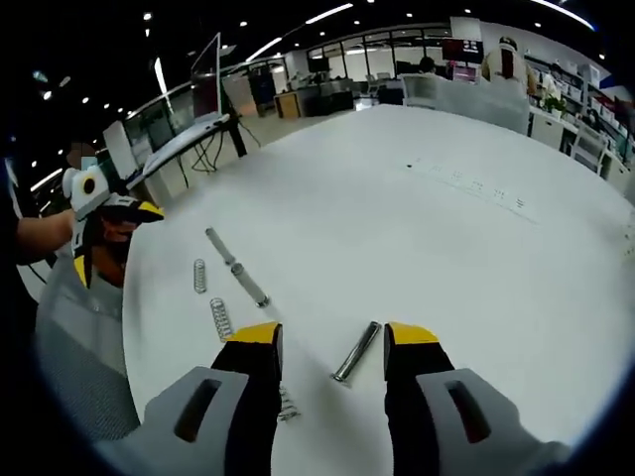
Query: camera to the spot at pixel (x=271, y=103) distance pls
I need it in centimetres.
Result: 513.9 cm
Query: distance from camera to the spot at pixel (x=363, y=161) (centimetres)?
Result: 40.8 cm
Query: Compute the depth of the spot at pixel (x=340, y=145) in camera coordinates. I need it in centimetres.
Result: 50.4 cm
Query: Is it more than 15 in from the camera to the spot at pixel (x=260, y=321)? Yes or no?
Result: no
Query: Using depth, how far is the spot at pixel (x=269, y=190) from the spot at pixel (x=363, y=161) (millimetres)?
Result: 198 mm
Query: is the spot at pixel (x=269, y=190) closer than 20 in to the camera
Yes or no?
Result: yes
